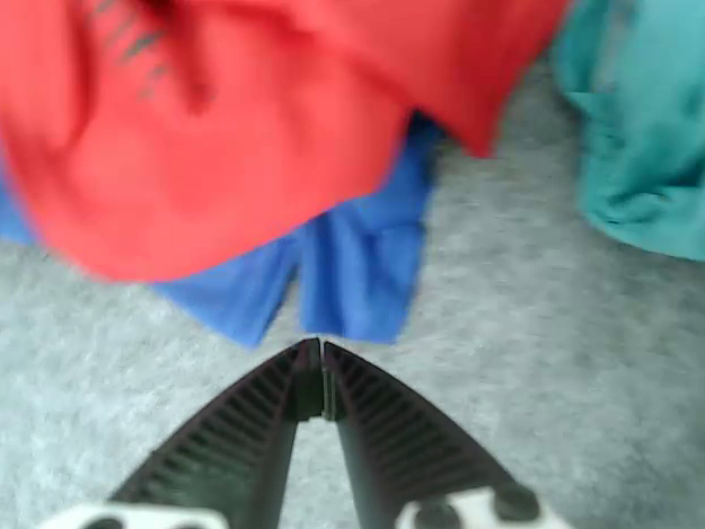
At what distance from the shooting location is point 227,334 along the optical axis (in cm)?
20.9

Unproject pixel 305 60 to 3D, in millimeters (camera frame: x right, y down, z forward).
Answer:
(-14, -59, 147)

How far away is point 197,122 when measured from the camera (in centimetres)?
14.4

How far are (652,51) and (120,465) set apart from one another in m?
0.294

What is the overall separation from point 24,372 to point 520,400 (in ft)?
0.791

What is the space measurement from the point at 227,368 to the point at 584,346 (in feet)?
0.536

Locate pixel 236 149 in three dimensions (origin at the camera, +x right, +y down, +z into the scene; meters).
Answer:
(-0.034, -0.033, 0.148)

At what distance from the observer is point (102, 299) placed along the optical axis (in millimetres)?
242

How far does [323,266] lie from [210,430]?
10.3 cm

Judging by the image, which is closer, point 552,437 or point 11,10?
point 11,10

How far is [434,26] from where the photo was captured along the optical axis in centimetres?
16.0

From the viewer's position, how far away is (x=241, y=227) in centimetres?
16.3

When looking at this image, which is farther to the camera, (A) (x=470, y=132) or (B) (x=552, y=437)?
(B) (x=552, y=437)

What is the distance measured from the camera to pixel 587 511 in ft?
0.782

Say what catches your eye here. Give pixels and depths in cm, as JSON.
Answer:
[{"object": "red shirt", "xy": [196, 130], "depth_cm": 14.5}, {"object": "blue shirt", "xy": [353, 278], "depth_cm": 20.2}]

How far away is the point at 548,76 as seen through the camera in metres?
0.206

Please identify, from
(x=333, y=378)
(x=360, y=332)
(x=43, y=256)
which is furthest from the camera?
(x=43, y=256)

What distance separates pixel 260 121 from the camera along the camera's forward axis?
146 millimetres
